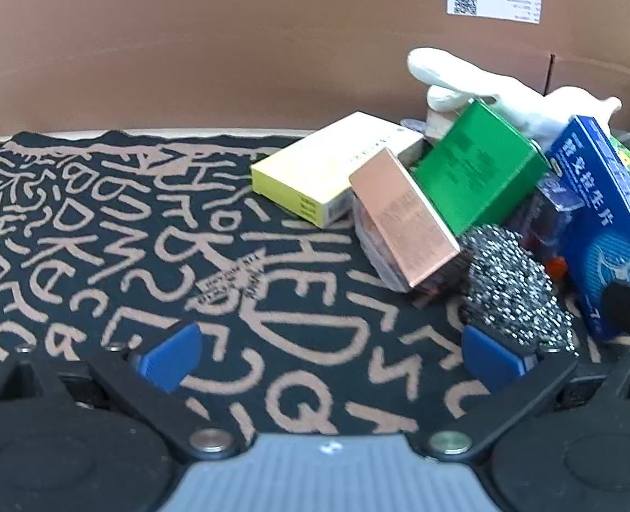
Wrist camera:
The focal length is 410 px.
pixel (x=325, y=76) depth (from camera):
32.4 cm
closer to viewer pixel (x=577, y=489) vs pixel (x=179, y=129):
pixel (x=577, y=489)
depth gap pixel (x=310, y=139) vs pixel (x=202, y=410):
12.7 cm
spatial distance pixel (x=577, y=489) to pixel (x=310, y=139):
28.1 cm
line length pixel (x=325, y=76) to pixel (x=202, y=410):
27.7 cm
pixel (x=115, y=284) depth:
22.1 cm
sensor-to-pixel (x=325, y=283) distance:
22.1 cm
